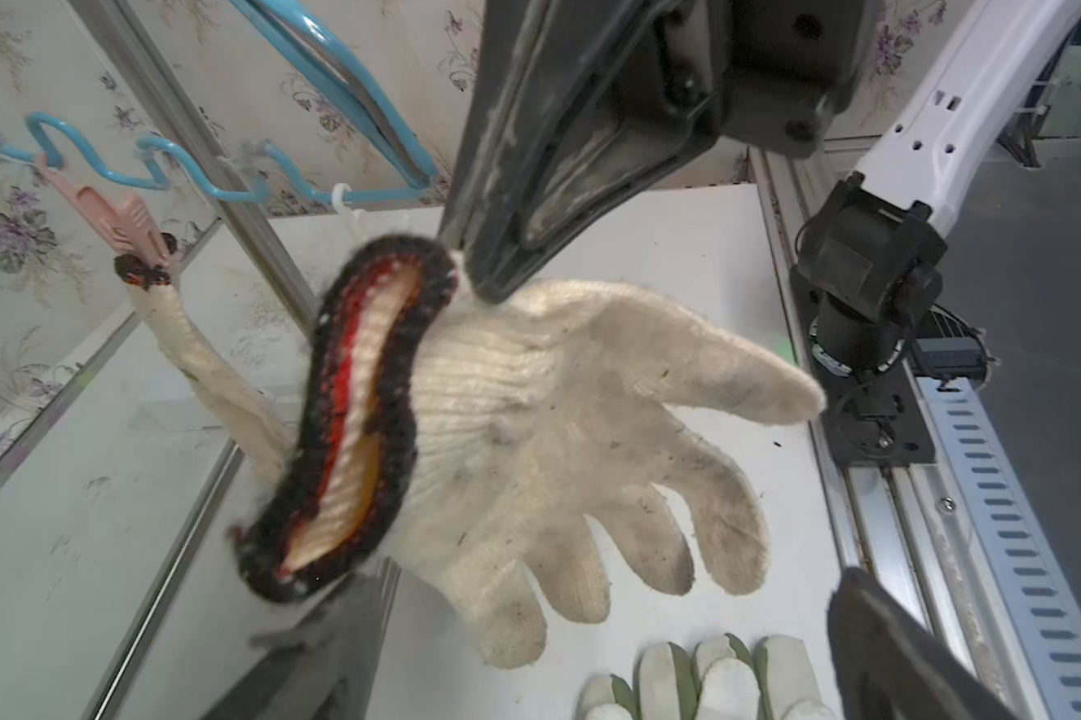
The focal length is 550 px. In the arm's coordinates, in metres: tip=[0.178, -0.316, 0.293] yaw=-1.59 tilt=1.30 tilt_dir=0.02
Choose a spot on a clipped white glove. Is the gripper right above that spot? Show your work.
Clipped white glove: at (531, 393)
Going straight down, the gripper lands: below the image
Offset right in the image ≈ -0.018 m
Offset up in the image ≈ 0.046 m
Image right, in the arm's axes = (cos(yaw), sin(yaw)) = (cos(-1.59), sin(-1.59)) = (-0.019, -1.000)
Image up, in the arm's axes = (-sin(yaw), cos(yaw)) = (1.000, -0.019)
Move = offset right × image right + offset up × image up = -0.018 × (-0.019, -1.000) + 0.046 × (1.000, -0.019) = (0.046, 0.017) m
Target = tip + move = (0.178, -0.316) + (0.046, 0.017) = (0.224, -0.299) m
Distance to move = √(0.046² + 0.017²) = 0.049 m
Lined up (within 0.02 m)? 0.049 ≥ 0.02, so no
